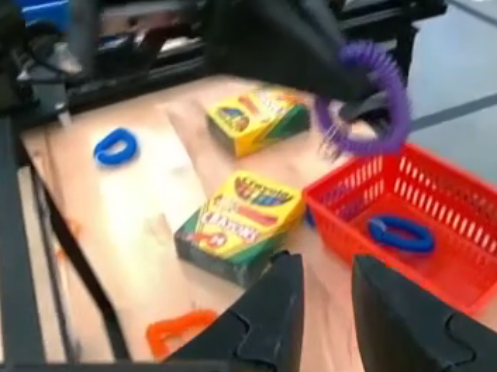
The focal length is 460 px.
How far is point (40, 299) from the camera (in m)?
0.156
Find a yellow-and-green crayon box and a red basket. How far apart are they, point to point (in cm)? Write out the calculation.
Yellow-and-green crayon box: pixel (261, 117), depth ≈ 48.8 cm
Red basket: pixel (489, 230), depth ≈ 36.1 cm
Difference across the image ≈ 21.9 cm
Depth difference = 48.8 − 36.1 = 12.7 cm
Distance = √(difference across the image² + depth difference²) = √(21.9² + 12.7²) = 25.3 cm
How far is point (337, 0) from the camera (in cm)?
29.3
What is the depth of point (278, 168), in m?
0.468
